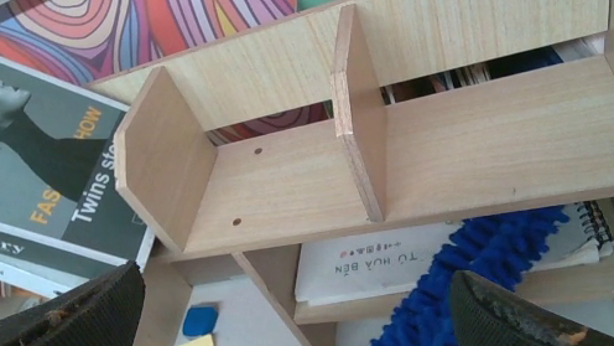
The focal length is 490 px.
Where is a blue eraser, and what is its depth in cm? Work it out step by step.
Position in the image: (201, 318)
Opposite edges: (185, 321), (216, 321)
Size in pixels = 216 - 185 = 31 px
Physical size ≈ 4.6 cm
Distance = focal length * physical size / size in pixels = 490 * 4.6 / 31 = 72.7 cm
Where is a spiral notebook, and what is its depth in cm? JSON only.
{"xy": [360, 266], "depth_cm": 49.7}
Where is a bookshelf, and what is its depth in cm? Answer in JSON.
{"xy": [597, 128], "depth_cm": 35.3}
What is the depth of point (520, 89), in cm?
41.0
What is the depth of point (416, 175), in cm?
39.0
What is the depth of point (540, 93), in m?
0.397
